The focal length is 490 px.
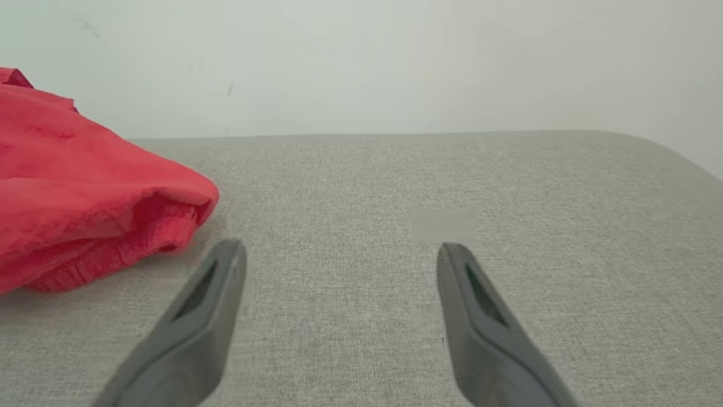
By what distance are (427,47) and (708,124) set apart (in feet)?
1.327

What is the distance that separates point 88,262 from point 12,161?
78 millimetres

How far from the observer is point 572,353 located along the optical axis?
0.722ft

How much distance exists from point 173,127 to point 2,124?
374mm

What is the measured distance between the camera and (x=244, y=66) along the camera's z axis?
0.604 metres

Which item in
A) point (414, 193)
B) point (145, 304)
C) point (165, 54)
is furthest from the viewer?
point (165, 54)

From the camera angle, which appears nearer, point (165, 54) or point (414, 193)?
point (414, 193)

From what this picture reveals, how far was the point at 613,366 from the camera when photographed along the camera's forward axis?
0.215 m

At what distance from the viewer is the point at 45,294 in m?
0.235

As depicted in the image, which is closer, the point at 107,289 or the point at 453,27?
the point at 107,289

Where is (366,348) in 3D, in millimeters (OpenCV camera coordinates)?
(2, 65, 216)

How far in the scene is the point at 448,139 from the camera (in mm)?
457

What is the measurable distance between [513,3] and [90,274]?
54.4 cm

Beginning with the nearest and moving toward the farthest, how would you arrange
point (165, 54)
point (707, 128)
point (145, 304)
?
point (145, 304)
point (165, 54)
point (707, 128)

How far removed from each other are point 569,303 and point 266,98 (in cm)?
47.6

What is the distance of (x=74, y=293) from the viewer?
0.773 ft

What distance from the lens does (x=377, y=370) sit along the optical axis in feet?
0.677

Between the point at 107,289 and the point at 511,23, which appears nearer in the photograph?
the point at 107,289

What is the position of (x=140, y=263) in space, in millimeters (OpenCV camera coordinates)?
(-120, 32, 257)

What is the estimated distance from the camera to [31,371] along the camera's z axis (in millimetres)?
197

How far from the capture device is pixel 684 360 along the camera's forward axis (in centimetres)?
21.9

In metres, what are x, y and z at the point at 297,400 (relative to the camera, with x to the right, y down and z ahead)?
(-0.026, 0.079, 0.193)

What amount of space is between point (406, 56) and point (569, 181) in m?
0.308
